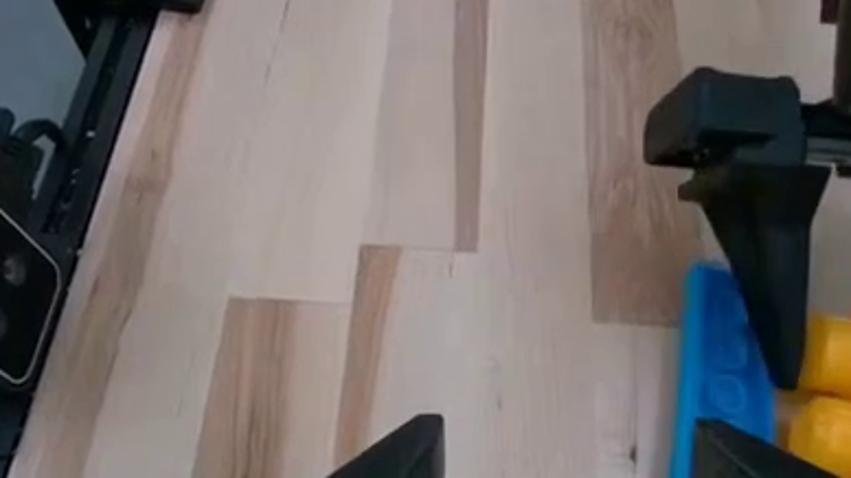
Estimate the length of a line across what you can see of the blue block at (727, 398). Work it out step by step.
Physical size ≈ 3.2 cm
Opposite edges: (679, 394), (772, 402)
Apparent size = √((772 - 679)² + (402 - 394)²) = 93 px
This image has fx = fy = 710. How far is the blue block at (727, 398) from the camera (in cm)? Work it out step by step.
Distance = focal length · physical size / apparent size = 710 · 3.2 / 93 = 24.4 cm
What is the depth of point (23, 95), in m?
1.233
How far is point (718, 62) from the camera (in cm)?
33.2
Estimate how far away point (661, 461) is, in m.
0.244
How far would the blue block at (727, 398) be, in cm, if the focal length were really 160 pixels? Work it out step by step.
Distance = focal length · physical size / apparent size = 160 · 3.2 / 93 = 5.5 cm
